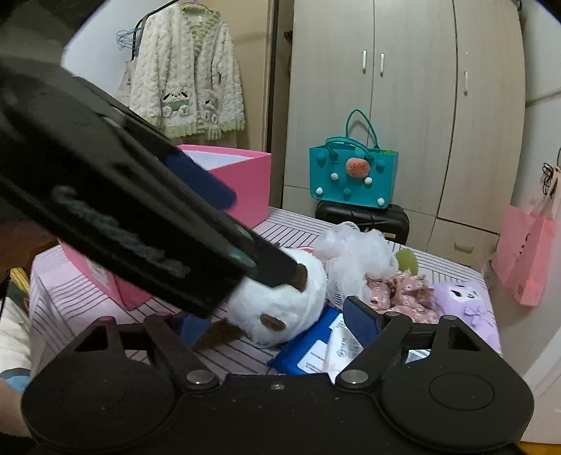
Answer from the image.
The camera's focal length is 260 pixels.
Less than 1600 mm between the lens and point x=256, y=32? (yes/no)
Yes.
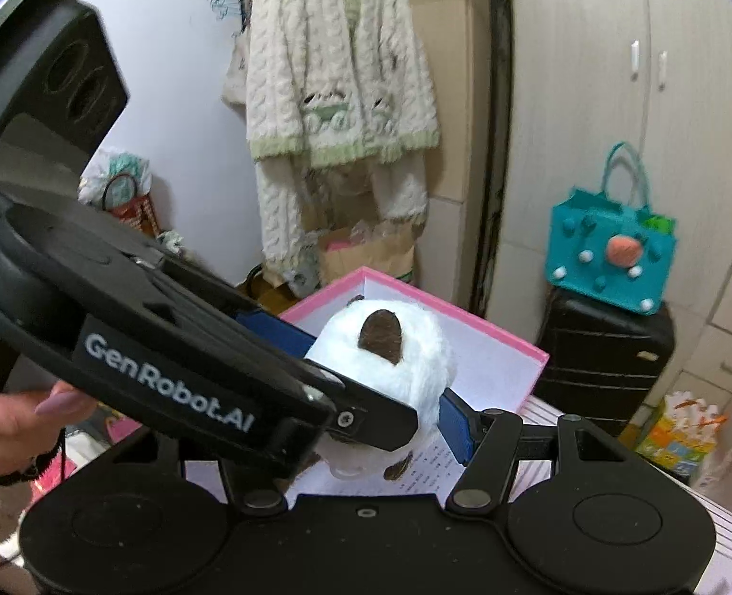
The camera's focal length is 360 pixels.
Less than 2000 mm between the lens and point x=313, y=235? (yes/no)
Yes.
